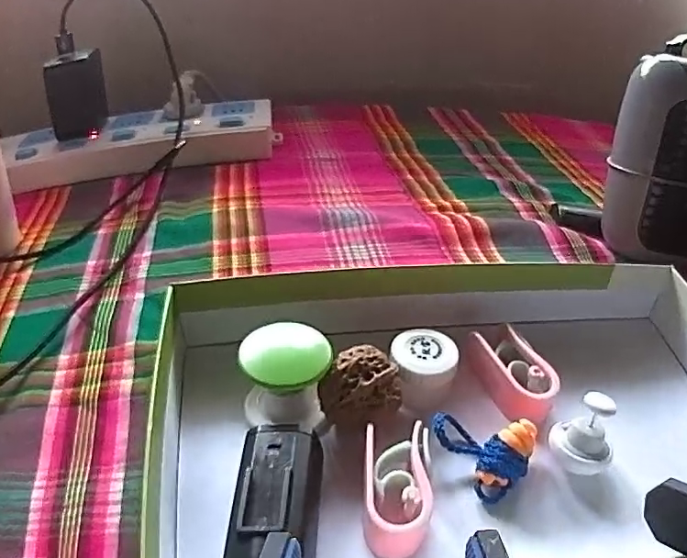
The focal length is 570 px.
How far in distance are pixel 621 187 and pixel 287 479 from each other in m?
0.25

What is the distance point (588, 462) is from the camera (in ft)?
0.59

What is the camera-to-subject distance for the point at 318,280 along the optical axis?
0.23 metres

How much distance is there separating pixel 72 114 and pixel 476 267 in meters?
0.33

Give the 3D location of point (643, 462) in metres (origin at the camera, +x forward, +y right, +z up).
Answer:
(0.197, 0.122, -0.069)

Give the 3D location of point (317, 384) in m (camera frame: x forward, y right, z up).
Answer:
(0.202, -0.009, -0.038)

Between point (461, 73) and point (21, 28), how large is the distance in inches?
17.82

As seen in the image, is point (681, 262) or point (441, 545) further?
point (681, 262)

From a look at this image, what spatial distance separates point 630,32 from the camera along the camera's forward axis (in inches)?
22.42

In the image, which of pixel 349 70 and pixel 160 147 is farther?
pixel 349 70

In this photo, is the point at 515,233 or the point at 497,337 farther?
the point at 515,233

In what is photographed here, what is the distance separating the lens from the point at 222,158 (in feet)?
1.34

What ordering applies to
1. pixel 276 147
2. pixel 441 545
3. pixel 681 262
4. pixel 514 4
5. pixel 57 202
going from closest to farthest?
pixel 441 545 → pixel 681 262 → pixel 57 202 → pixel 276 147 → pixel 514 4

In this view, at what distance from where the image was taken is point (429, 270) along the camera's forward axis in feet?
0.78

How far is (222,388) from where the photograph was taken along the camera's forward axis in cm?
22.2

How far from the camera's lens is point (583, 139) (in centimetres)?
51.1

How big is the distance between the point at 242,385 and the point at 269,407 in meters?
0.03

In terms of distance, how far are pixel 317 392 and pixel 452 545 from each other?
0.238 feet

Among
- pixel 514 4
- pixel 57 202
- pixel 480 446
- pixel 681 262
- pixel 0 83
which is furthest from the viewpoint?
pixel 514 4

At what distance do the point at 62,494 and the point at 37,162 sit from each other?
11.55 inches

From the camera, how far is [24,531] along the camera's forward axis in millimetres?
167

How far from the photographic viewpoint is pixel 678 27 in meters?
0.57

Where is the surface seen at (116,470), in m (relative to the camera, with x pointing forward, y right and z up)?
(0.191, -0.087, -0.068)
